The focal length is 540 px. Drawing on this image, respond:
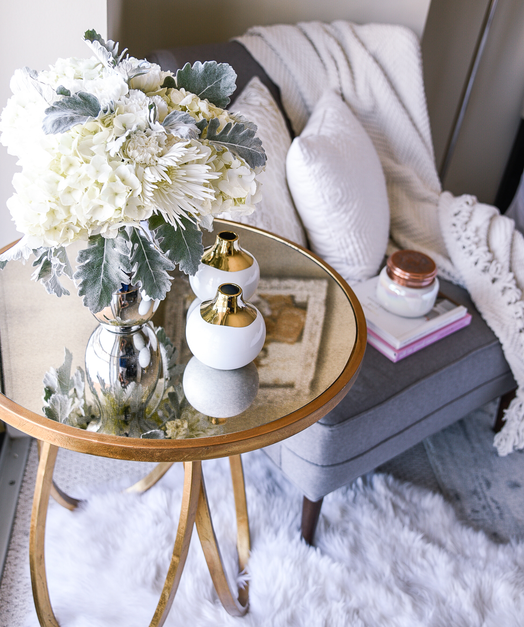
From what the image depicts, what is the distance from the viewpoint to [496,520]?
1.26 m

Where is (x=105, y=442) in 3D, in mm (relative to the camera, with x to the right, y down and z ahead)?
(-182, 149, 631)

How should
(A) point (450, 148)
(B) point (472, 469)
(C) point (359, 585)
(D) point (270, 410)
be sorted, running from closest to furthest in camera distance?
(D) point (270, 410)
(C) point (359, 585)
(B) point (472, 469)
(A) point (450, 148)

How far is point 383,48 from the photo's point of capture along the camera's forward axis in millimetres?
1517

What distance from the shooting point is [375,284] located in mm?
1254

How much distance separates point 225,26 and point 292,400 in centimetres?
127

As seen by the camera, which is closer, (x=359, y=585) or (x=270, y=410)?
(x=270, y=410)

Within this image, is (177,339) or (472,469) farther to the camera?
(472,469)

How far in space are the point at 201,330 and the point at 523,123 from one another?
2.11 meters

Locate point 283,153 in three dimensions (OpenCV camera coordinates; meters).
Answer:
(0.05, -0.36, 1.23)

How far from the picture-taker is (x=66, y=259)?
657mm

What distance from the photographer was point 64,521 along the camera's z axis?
44.2 inches

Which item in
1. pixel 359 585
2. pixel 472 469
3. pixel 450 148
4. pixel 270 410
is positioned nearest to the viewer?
pixel 270 410

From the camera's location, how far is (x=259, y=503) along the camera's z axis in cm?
118

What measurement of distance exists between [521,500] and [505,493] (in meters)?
0.04

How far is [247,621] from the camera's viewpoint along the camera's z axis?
3.19 ft

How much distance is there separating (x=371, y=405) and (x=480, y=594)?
0.43m

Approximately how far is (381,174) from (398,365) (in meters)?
0.51

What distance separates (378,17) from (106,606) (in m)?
1.74

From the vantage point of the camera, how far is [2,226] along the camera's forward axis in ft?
3.90

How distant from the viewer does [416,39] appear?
1.52 metres

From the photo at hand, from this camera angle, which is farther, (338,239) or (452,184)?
(452,184)

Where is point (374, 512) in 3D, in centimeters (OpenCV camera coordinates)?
(25, 44, 119)
